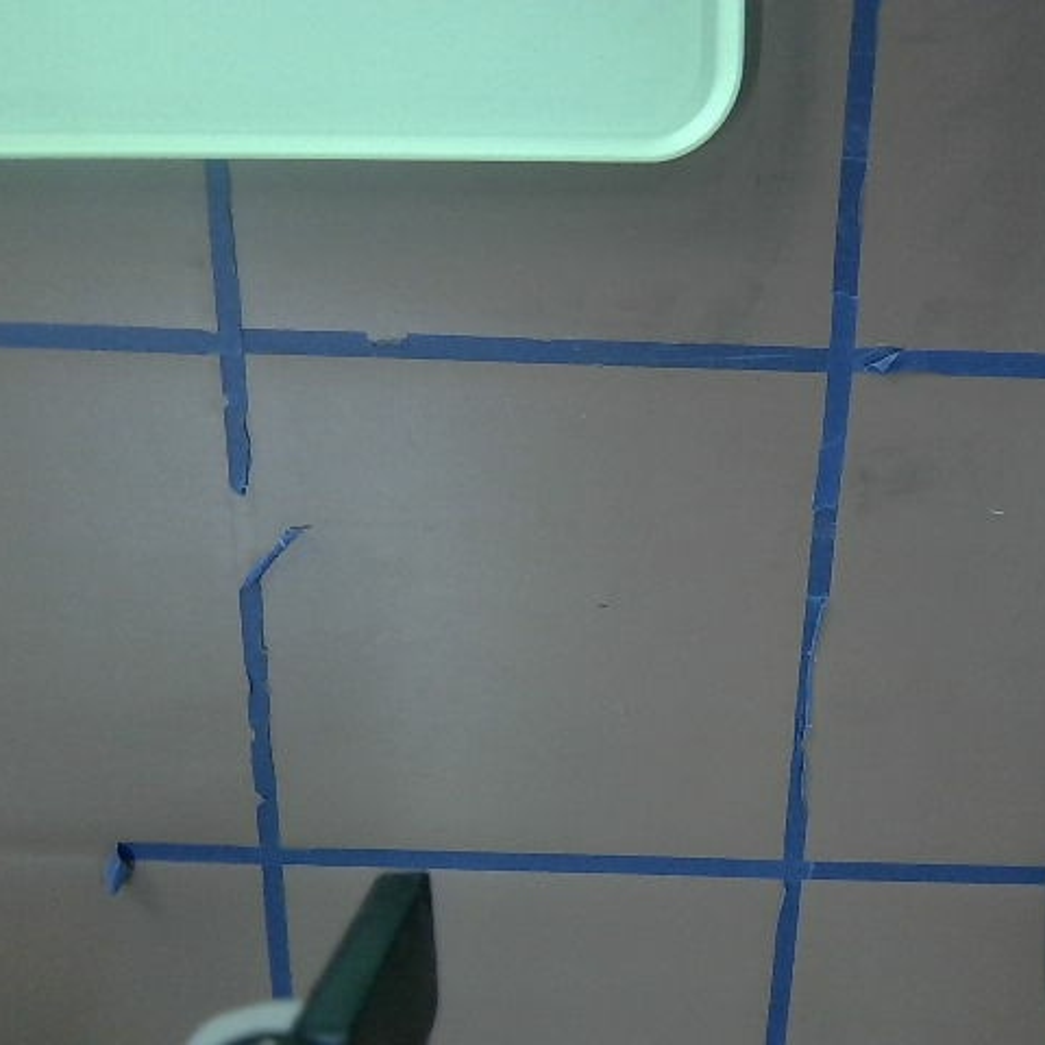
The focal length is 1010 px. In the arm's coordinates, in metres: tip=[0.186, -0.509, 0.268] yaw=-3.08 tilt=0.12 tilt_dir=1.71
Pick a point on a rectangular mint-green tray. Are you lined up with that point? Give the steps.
Rectangular mint-green tray: at (351, 79)
Where the gripper would land: (686, 523)
Offset right in the image ≈ -0.120 m
Offset up in the image ≈ 0.174 m
Image right, in the arm's axes = (cos(yaw), sin(yaw)) = (cos(-3.08), sin(-3.08)) = (-0.998, -0.062)
Image up, in the arm's axes = (-sin(yaw), cos(yaw)) = (0.062, -0.998)
Move = offset right × image right + offset up × image up = -0.120 × (-0.998, -0.062) + 0.174 × (0.062, -0.998) = (0.131, -0.166) m
Goal = tip + move = (0.186, -0.509) + (0.131, -0.166) = (0.317, -0.675) m
Distance to move = √(0.131² + (-0.166)²) = 0.211 m
Lined up (within 0.02 m)? 0.211 ≥ 0.02, so no
